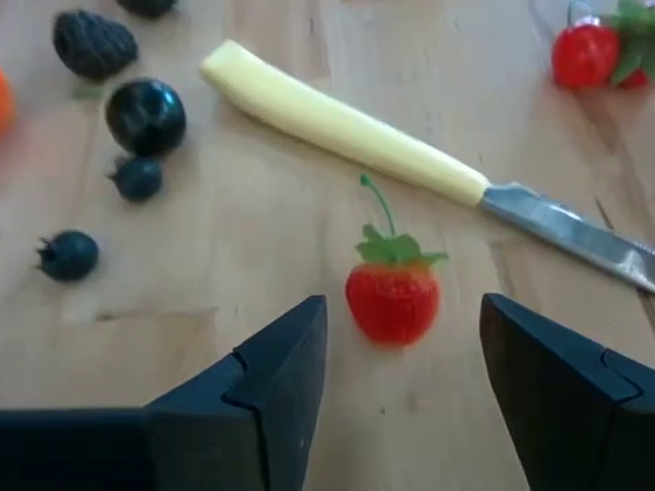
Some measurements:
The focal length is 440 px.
How far is the tiny dark berry at (68, 251) displaced sideways from the gripper fingers? 9.5 cm to the left.
Along the approach axis only, how far from the fingertips to the tiny dark berry at (68, 251)? 1.9 cm from the fingertips.
For the tiny dark berry at (68, 251), give the up-or-down offset from the gripper's boresight in the wrist image. That's 1.0 cm up, gripper frame.
